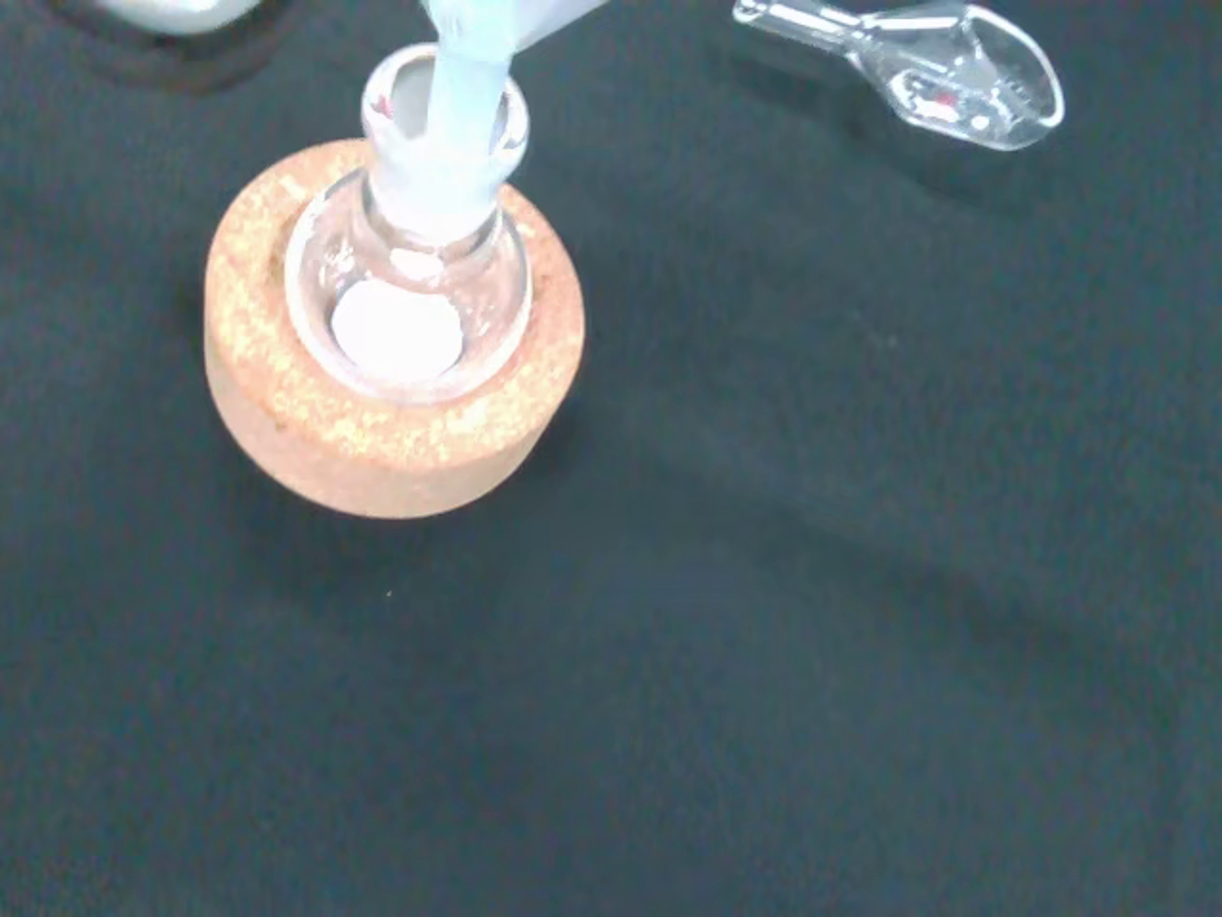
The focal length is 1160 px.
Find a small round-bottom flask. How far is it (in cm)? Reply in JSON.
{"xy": [405, 258], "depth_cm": 22.0}
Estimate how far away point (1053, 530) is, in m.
0.317
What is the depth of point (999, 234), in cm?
35.3
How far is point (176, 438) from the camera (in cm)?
24.9
